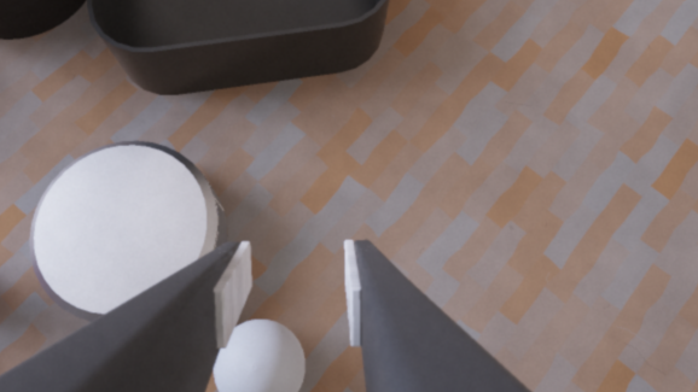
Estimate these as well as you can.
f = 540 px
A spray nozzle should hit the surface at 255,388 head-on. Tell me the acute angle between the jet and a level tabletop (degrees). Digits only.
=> 65
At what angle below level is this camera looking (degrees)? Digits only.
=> 74
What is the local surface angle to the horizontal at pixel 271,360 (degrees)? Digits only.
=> 21
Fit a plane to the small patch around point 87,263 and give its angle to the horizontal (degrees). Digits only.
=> 0
